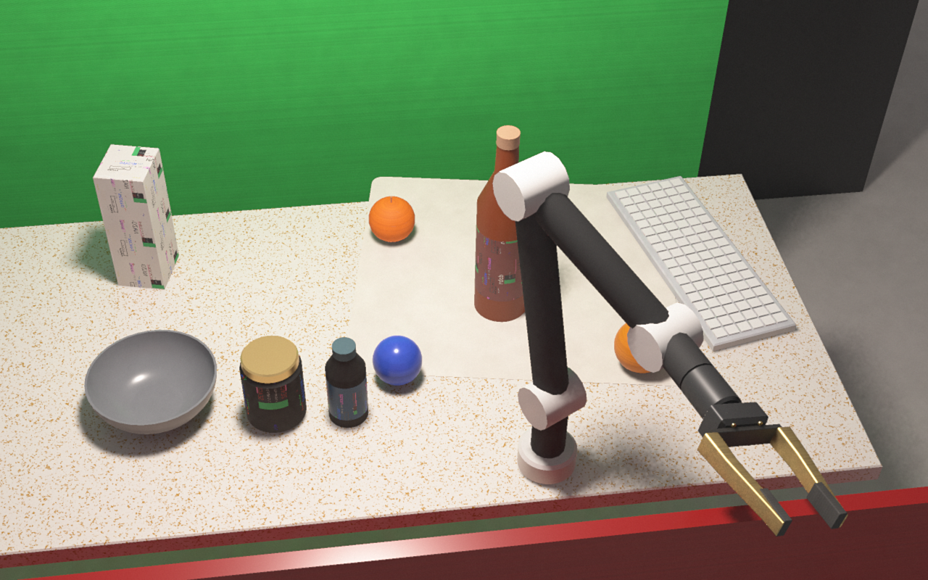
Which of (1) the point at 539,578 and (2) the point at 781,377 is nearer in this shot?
(1) the point at 539,578

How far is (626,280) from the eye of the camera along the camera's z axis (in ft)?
4.416

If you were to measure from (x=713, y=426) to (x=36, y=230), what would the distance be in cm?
113.0

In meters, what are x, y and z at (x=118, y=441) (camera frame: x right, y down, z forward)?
(-0.442, 0.193, 1.603)

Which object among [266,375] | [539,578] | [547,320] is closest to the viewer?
[539,578]

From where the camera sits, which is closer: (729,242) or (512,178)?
(512,178)

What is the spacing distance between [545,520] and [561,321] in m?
1.016

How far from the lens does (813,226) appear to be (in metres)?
3.010

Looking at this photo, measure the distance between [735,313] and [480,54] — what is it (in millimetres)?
627

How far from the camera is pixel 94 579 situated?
1.194 m

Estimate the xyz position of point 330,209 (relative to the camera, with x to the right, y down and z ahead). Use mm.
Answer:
(-208, -125, 1949)

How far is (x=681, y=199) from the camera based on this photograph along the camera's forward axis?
195.2 cm

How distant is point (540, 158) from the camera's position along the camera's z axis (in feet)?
4.395

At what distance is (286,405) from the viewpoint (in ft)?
5.189

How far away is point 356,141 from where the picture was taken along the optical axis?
7.055ft

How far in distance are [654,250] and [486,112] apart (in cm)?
44.5

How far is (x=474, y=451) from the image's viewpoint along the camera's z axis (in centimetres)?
159.9

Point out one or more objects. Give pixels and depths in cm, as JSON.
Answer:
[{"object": "bottle", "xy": [346, 385], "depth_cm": 157.0}, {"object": "box", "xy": [137, 216], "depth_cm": 171.9}]
